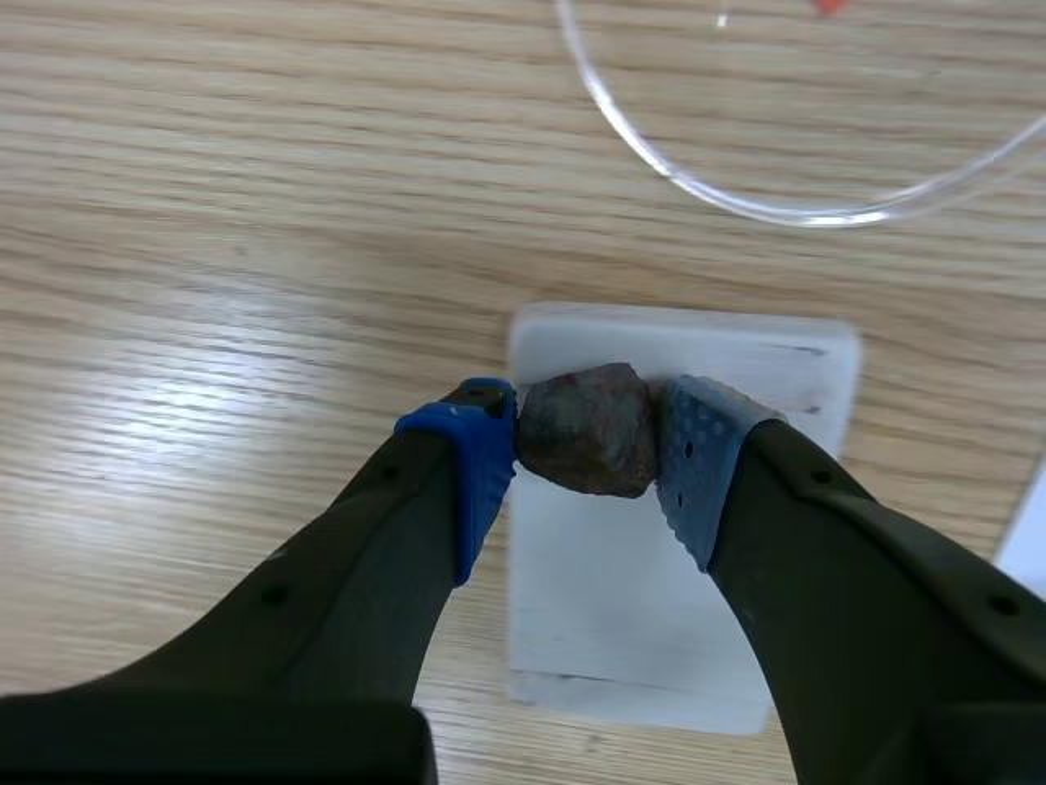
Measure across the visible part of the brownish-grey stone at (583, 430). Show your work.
True size ≈ 2.7 cm
Endpoints: (517, 430), (654, 430)
Apparent size = 654 - 517 = 137 px
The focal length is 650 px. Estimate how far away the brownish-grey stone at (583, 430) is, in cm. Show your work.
Distance = focal length * true size / apparent size = 650 * 2.7 / 137 = 12.8 cm
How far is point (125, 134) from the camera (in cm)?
11.6
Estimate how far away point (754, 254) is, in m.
0.112
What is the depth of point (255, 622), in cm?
6.8
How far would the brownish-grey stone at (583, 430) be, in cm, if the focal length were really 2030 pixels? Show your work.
Distance = focal length * true size / apparent size = 2030 * 2.7 / 137 = 40.0 cm
